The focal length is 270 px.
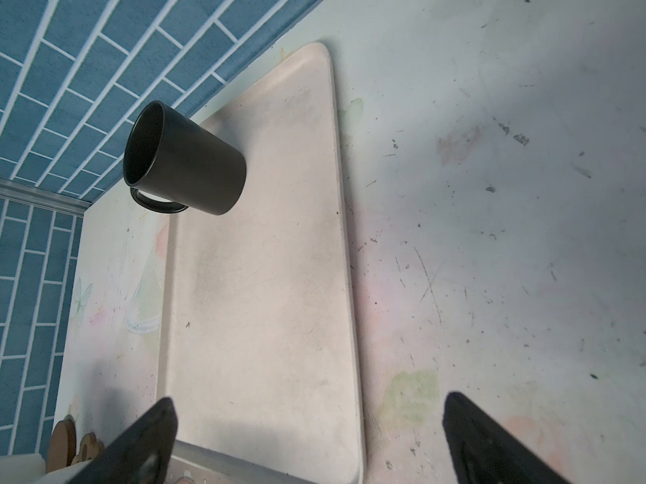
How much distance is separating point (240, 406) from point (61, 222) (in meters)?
0.713

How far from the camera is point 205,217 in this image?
0.343 meters

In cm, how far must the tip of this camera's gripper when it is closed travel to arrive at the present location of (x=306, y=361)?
13.7

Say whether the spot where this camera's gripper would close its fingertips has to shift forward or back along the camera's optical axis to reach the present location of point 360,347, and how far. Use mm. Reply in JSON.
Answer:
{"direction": "forward", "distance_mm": 112}

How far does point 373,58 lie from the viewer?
10.05 inches

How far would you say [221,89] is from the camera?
43.3 cm

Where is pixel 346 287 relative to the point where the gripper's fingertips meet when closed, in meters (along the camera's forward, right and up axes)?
(0.114, 0.024, 0.021)

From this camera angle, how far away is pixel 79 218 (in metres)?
0.669

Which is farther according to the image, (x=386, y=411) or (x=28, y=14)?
(x=28, y=14)

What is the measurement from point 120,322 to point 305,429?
1.272 ft

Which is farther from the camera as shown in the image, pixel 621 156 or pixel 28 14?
pixel 28 14

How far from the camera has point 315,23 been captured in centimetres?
30.8

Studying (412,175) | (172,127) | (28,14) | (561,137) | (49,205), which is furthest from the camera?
(49,205)

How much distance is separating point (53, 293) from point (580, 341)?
34.88 inches

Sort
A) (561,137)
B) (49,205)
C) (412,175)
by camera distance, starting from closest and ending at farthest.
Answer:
1. (561,137)
2. (412,175)
3. (49,205)

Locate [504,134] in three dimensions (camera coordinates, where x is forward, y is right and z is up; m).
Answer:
(0.185, 0.116, 0.064)

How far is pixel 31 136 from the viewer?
18.54 inches

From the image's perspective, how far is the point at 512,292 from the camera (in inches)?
6.48

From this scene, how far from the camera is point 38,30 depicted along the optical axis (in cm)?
32.8

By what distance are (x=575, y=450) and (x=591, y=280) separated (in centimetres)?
8.0

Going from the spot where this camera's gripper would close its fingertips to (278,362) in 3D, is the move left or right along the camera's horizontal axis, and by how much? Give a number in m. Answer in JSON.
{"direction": "left", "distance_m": 0.034}

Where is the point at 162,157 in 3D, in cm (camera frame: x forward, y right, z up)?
(23.7, -14.4, 7.0)

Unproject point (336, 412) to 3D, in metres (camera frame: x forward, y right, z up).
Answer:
(0.202, 0.009, -0.120)

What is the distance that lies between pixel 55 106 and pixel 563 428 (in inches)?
27.24

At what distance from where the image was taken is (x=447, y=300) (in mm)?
181

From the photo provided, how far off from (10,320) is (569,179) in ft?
2.952
